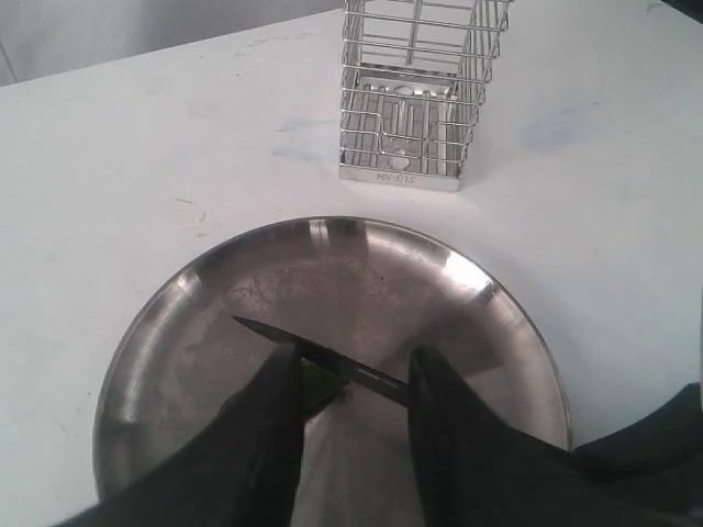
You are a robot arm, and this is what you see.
Query: Along the viewing direction, how far away is point <569, 60> (m)? Number only.
Result: 0.590
Query: Give the range difference of point <495, 93> relative to point <70, 154>. (in m) Number only.
Result: 0.098
Query: Point <382, 107> is how far from the camera (m)? Number only.
Result: 0.502
Query: Guess how far point <86, 298> is from the lens. (in m) Number only.
Result: 0.355
Query: how far away is point <489, 470> from the camera in this shot
(in m) Number only.
Result: 0.071
